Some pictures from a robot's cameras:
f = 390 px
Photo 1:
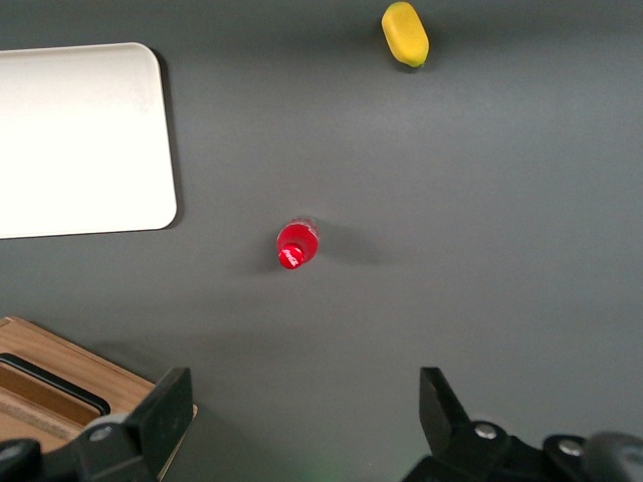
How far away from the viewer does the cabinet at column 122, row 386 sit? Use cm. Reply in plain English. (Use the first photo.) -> The picture puts the cabinet at column 122, row 386 at a depth of 60.9 centimetres.
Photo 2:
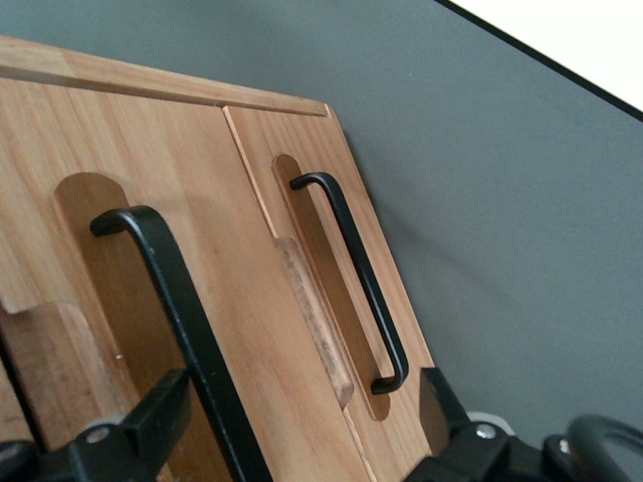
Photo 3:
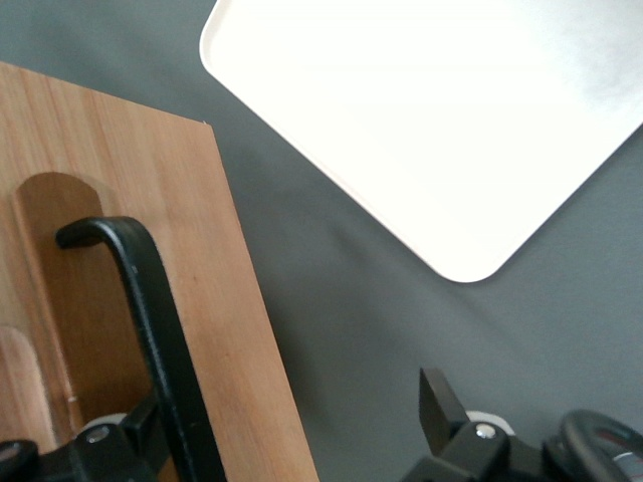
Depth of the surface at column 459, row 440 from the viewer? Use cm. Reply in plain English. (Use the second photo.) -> The camera is separated from the surface at column 459, row 440 by 9.2 centimetres.
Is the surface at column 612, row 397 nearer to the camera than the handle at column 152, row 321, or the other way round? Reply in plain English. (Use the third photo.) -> Of the handle at column 152, row 321 and the surface at column 612, row 397, the one in front from the camera's view is the handle at column 152, row 321.
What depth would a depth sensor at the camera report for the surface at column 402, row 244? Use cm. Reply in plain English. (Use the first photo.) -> The camera is separated from the surface at column 402, row 244 by 60.7 centimetres.
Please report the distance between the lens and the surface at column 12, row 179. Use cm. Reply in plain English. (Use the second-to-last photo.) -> Seen from the camera, the surface at column 12, row 179 lies at a depth of 13.9 centimetres.
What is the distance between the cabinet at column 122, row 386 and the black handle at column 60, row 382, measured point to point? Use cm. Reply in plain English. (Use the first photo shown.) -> The distance separating the cabinet at column 122, row 386 and the black handle at column 60, row 382 is roughly 10.1 centimetres.
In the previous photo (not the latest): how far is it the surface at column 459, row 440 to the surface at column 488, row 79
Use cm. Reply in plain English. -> As the crow flies, the surface at column 459, row 440 to the surface at column 488, row 79 is 31.1 centimetres.
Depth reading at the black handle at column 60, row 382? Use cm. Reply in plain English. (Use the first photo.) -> The distance between the lens and the black handle at column 60, row 382 is 52.4 centimetres.
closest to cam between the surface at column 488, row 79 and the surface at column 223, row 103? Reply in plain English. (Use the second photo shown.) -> For the surface at column 488, row 79 versus the surface at column 223, row 103, closer to the camera is the surface at column 223, row 103.
